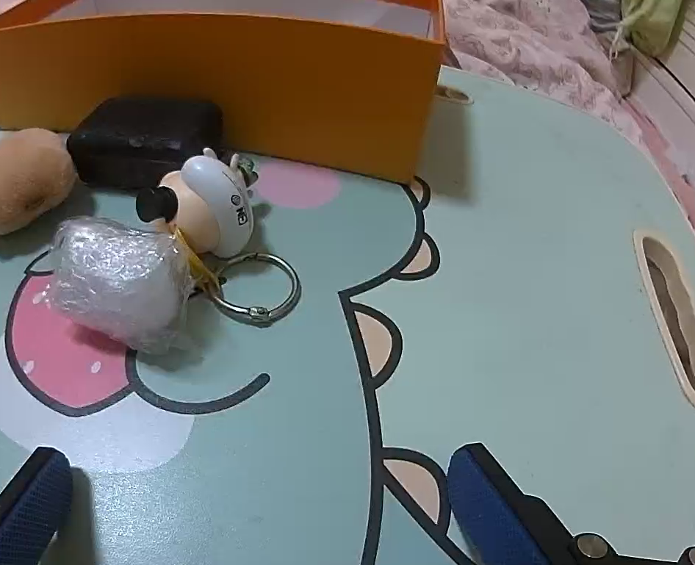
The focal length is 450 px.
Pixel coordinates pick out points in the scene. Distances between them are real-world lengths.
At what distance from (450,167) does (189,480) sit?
17.6 centimetres

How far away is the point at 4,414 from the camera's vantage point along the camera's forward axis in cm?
10.1

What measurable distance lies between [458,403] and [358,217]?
0.268 feet

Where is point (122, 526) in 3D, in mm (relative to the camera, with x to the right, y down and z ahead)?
(-54, 61, 90)

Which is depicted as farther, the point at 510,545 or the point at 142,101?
the point at 142,101

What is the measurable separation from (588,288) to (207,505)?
0.165m

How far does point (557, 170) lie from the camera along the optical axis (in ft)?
0.751

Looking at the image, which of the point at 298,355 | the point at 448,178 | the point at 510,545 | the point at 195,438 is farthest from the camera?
the point at 448,178

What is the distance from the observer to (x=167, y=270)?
110 millimetres

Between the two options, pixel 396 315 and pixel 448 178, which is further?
pixel 448 178

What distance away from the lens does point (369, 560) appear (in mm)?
97

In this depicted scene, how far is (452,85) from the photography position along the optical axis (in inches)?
10.85

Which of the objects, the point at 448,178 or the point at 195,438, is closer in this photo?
the point at 195,438

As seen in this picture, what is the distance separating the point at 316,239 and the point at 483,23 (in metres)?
0.518

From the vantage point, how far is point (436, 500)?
11.0cm

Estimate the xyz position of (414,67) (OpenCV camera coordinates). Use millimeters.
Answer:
(27, -78, 151)

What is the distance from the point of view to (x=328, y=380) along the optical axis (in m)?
0.128

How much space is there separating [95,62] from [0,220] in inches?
3.28

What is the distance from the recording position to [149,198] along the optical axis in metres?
0.127

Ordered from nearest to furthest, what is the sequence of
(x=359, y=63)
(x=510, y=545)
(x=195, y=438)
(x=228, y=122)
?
(x=510, y=545) → (x=195, y=438) → (x=359, y=63) → (x=228, y=122)

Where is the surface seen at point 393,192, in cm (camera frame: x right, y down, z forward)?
(2.0, -3.8, 19.0)

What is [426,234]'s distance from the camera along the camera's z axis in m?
0.176

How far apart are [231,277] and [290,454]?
0.064 meters
